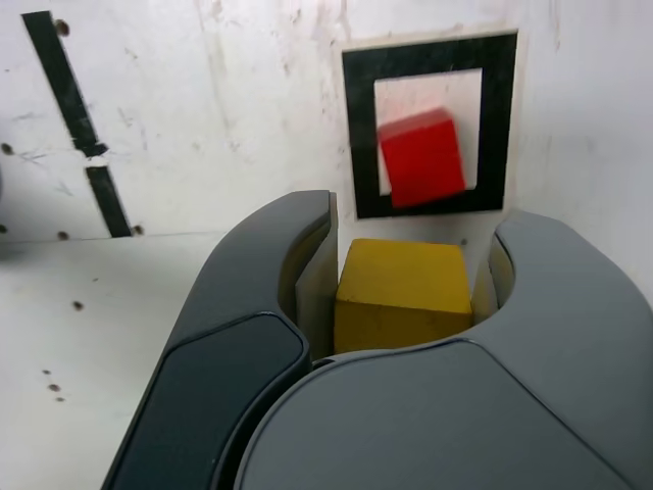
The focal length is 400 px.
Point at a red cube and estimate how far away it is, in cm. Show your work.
Location: (420, 150)
Endpoints: (386, 165), (458, 150)
Span in pixels = sqrt((458 - 386)**2 + (165 - 150)**2) = 74 px
Physical span ~ 3.9 cm
Distance = focal length * physical span / span in pixels = 400 * 3.9 / 74 = 21.1 cm
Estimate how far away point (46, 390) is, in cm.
39.7
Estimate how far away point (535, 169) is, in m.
0.248
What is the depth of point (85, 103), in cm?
26.2
